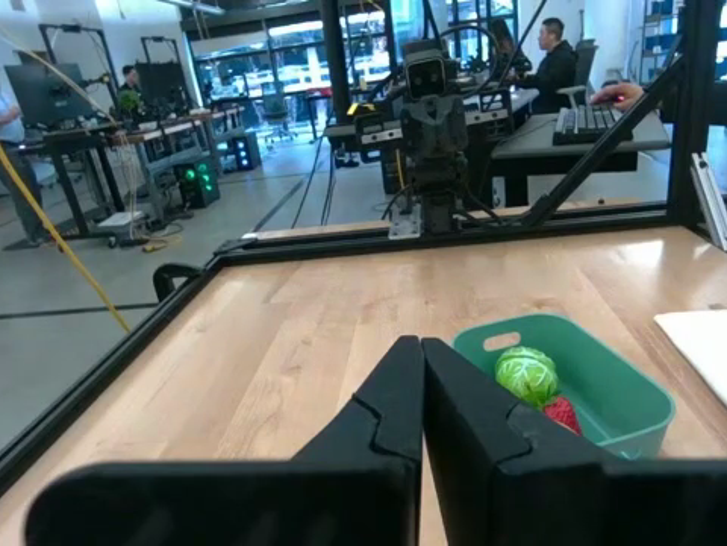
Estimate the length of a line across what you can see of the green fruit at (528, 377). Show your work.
Actual size ≈ 4.5 cm
Edges: (504, 360), (553, 395)
Size in pixels = √((553 − 504)² + (395 − 360)²) = 60 px
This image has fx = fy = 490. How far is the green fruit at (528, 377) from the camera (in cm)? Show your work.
Depth = focal length × actual size / size in pixels = 490 × 4.5 / 60 = 36.8 cm
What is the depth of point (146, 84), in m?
4.106
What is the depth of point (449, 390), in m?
0.080
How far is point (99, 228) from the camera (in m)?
3.995
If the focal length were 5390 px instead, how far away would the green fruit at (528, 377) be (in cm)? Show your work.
Depth = focal length × actual size / size in pixels = 5390 × 4.5 / 60 = 404.2 cm
